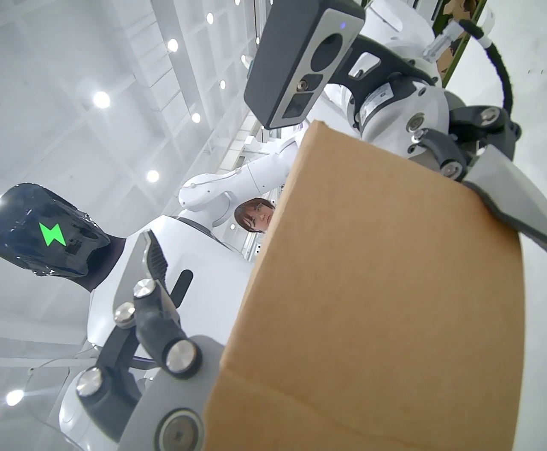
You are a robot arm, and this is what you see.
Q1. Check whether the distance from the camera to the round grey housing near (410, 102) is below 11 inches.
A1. Yes.

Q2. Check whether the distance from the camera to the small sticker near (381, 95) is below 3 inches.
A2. No.

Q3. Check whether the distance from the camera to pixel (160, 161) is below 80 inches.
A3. No.

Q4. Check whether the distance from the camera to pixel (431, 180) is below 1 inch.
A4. No.

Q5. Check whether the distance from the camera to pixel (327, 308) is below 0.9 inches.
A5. No.

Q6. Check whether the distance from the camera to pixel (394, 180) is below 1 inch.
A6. No.

